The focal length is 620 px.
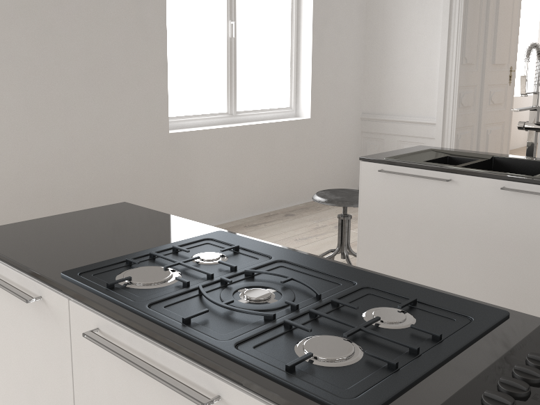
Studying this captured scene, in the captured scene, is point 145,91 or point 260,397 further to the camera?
point 145,91

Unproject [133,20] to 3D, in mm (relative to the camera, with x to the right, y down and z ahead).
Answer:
(-978, -1303, 4307)

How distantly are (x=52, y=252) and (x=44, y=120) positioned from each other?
260cm

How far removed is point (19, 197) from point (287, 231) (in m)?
2.13

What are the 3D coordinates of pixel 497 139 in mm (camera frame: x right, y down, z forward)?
(2403, -671, 6636)

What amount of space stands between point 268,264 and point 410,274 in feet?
5.82

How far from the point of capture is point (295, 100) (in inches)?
238

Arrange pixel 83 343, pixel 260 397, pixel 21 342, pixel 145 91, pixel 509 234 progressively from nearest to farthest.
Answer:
pixel 260 397 < pixel 83 343 < pixel 21 342 < pixel 509 234 < pixel 145 91

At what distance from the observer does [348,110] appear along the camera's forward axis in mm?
6417

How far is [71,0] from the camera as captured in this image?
155 inches

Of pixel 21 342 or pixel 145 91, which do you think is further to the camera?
pixel 145 91

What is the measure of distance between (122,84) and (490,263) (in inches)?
109

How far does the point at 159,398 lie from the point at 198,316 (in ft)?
0.54

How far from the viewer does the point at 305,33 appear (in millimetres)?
5852

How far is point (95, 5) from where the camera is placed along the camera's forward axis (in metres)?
4.07

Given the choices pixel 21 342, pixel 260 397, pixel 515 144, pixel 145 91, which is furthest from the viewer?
pixel 515 144

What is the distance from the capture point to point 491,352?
3.59 feet

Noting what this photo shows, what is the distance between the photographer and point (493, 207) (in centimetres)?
279

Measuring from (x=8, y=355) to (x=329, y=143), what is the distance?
4935 millimetres

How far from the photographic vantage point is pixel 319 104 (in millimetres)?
6041

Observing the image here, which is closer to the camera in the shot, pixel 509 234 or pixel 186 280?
pixel 186 280

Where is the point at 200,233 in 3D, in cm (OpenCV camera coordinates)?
(-20, 9, 178)

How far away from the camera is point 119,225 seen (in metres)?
1.86
